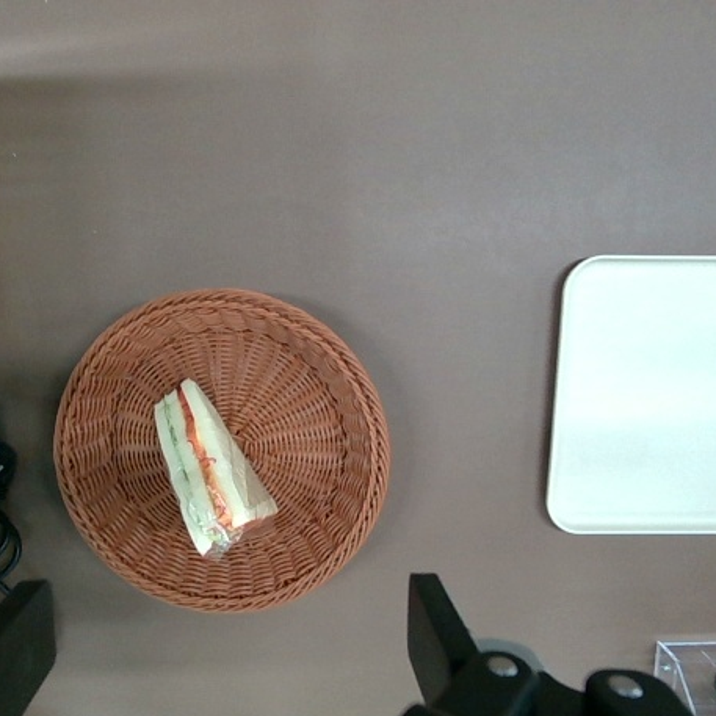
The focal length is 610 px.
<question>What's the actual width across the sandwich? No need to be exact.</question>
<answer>63 mm</answer>
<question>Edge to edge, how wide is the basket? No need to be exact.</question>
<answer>291 mm</answer>
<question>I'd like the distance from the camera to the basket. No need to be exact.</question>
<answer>573 mm</answer>
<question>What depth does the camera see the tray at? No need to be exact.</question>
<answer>567 mm</answer>
